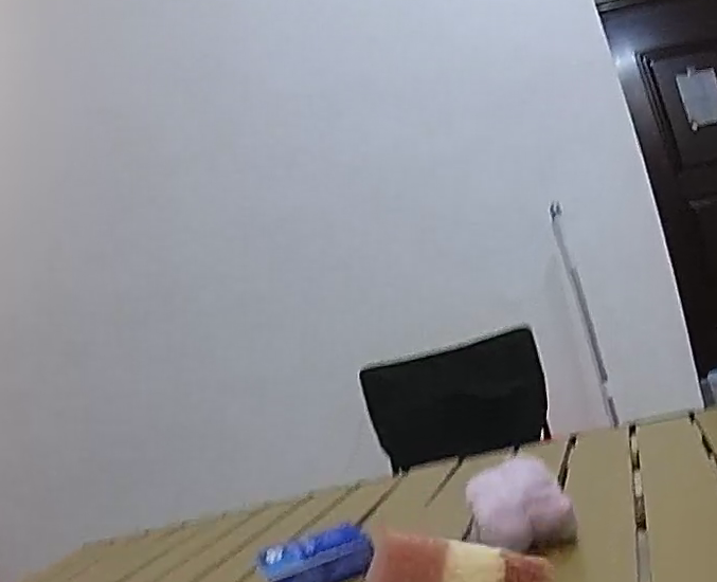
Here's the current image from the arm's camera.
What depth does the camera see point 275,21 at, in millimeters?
It's 2201 millimeters away.
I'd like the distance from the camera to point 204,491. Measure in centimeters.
227.5 centimeters.
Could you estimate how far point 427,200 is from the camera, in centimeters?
205.9 centimeters, roughly.
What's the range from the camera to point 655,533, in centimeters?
The camera is 40.2 centimeters from point 655,533.
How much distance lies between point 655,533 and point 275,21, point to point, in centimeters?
Best guess: 206.6 centimeters.
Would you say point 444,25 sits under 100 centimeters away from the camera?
No
